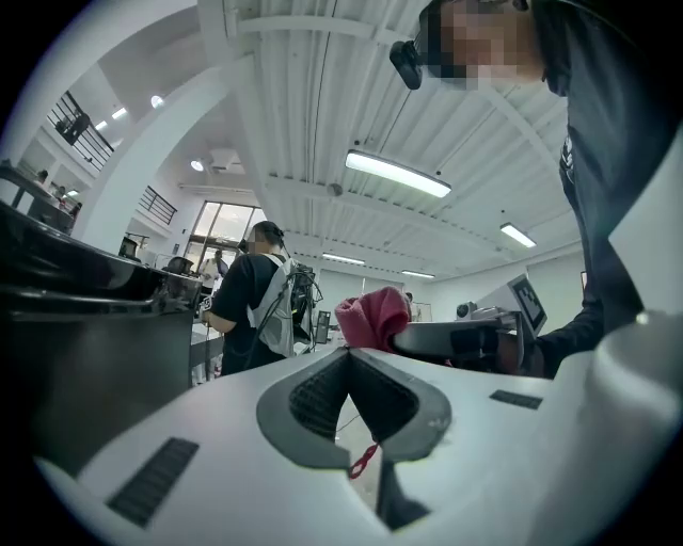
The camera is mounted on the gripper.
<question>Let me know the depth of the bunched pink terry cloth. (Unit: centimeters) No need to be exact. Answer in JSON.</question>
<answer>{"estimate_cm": 13}</answer>
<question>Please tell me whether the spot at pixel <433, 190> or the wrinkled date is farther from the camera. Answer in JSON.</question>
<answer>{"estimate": null}</answer>
